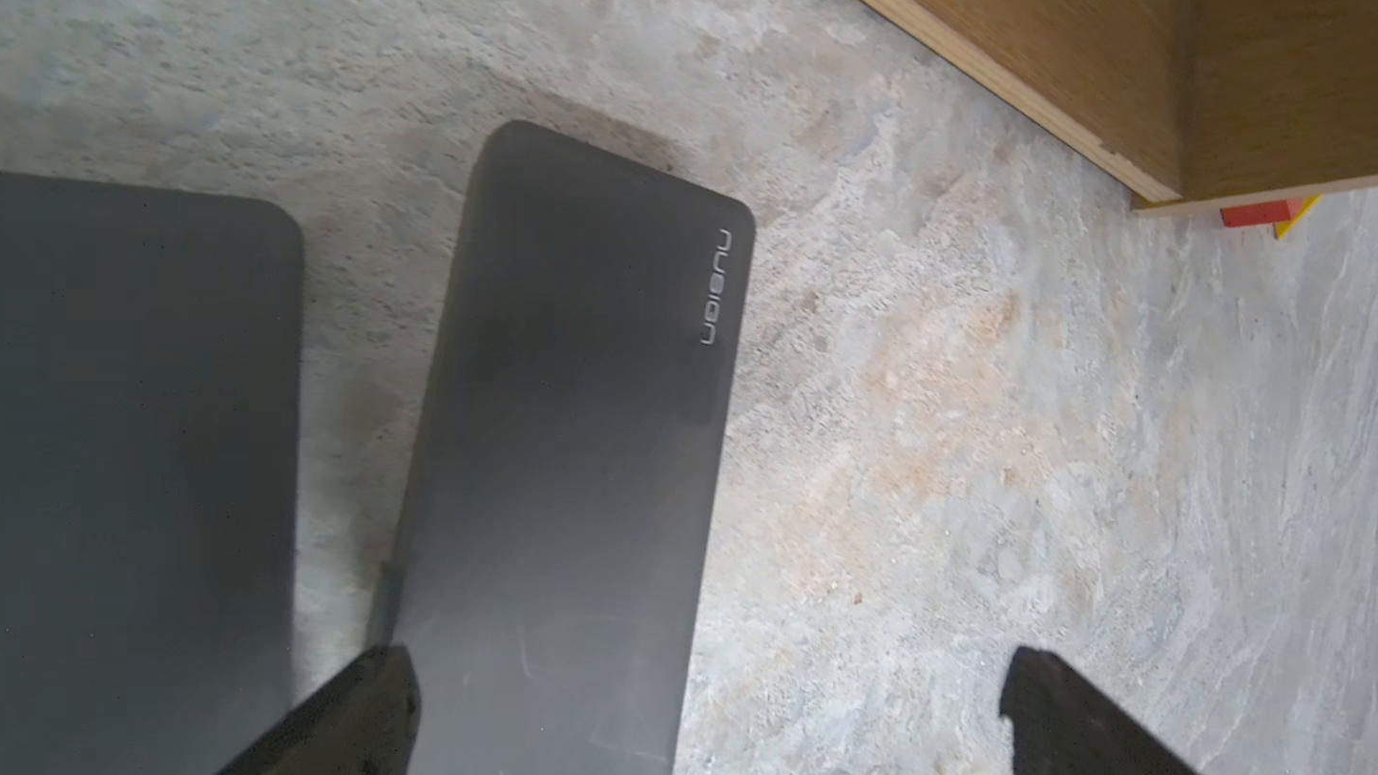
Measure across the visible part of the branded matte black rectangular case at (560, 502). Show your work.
Real size ≈ 6.7 cm
Opposite edges: (411, 479), (708, 525)
Size in pixels = sqrt((708 - 411)^2 + (525 - 479)^2) = 301 px
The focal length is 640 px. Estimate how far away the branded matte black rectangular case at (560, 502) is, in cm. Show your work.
Distance = focal length * real size / size in pixels = 640 * 6.7 / 301 = 14.2 cm
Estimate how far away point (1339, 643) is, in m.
0.441
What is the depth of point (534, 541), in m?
0.136
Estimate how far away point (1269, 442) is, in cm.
38.3
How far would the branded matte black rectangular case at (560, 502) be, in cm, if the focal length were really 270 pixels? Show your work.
Distance = focal length * real size / size in pixels = 270 * 6.7 / 301 = 6.0 cm
